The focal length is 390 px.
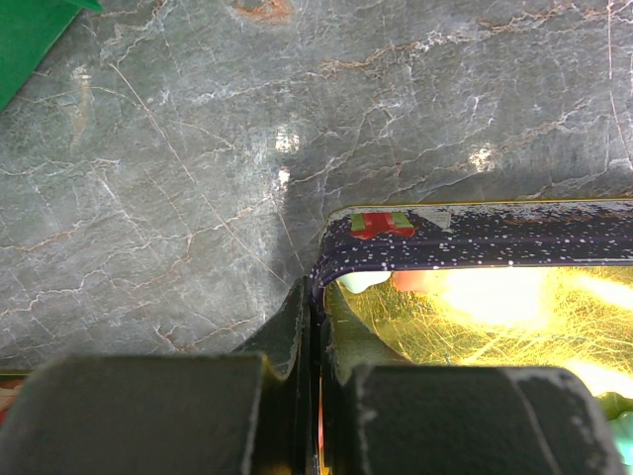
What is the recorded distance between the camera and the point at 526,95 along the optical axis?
12.9 centimetres

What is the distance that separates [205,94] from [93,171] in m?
0.05

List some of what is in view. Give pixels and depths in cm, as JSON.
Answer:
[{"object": "gold tin", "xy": [475, 247], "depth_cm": 10.1}]

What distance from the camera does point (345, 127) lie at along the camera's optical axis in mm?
136

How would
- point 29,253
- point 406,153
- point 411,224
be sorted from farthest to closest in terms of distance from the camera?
1. point 29,253
2. point 406,153
3. point 411,224

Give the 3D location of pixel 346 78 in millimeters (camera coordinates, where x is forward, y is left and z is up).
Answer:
(130, -8, 54)

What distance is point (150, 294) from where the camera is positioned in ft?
0.54

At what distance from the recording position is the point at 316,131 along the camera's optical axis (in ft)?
0.45

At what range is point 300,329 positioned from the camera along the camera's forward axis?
94mm

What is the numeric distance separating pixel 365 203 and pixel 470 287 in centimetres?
5.2

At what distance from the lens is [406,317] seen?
0.15 metres

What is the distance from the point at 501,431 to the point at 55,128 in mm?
168

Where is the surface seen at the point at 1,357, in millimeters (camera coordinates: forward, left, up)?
(180, 151, -56)

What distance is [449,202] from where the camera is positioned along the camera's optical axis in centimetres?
14.0

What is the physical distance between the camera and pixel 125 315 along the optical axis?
168mm

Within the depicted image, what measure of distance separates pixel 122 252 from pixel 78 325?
44 millimetres

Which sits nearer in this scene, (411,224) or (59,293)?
(411,224)

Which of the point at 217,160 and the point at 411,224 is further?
the point at 217,160
